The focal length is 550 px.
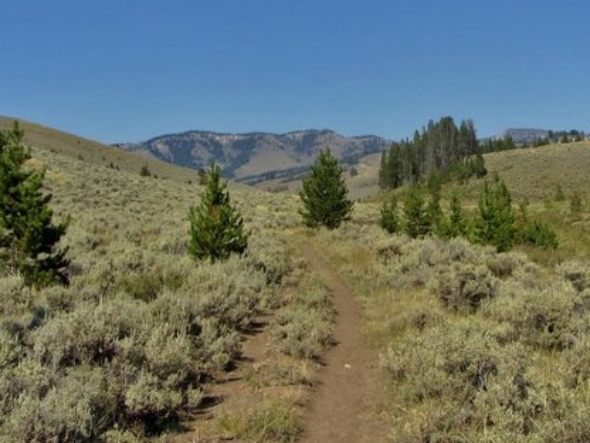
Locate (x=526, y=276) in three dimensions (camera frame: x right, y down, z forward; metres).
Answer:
(8.07, 1.91, 18.43)

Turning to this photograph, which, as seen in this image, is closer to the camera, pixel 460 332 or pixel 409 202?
pixel 460 332

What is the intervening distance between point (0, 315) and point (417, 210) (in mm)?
39247

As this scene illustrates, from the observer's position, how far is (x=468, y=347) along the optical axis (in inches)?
345

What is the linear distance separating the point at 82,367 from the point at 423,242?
2186 cm

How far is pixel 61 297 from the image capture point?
40.9 ft

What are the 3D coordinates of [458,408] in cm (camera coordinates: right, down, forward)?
(228, 259, 745)

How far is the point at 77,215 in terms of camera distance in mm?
32491

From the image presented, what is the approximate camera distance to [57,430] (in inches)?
237

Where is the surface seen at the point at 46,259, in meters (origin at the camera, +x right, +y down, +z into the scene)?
(-7.06, 1.10, 16.76)

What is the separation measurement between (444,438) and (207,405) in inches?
150

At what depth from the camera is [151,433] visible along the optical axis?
763 cm

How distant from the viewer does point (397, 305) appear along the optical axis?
600 inches

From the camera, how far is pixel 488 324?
1191 centimetres

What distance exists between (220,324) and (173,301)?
125 cm

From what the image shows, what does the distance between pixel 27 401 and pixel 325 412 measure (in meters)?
4.31

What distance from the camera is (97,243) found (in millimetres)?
24712

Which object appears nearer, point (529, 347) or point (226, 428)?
point (226, 428)

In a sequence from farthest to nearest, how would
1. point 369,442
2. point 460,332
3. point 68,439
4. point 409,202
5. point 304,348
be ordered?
point 409,202 > point 304,348 > point 460,332 > point 369,442 > point 68,439

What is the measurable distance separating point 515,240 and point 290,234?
16.3 m

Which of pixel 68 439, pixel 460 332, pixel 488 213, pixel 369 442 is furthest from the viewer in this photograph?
pixel 488 213

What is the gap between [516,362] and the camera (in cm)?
814

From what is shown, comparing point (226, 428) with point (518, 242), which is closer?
point (226, 428)
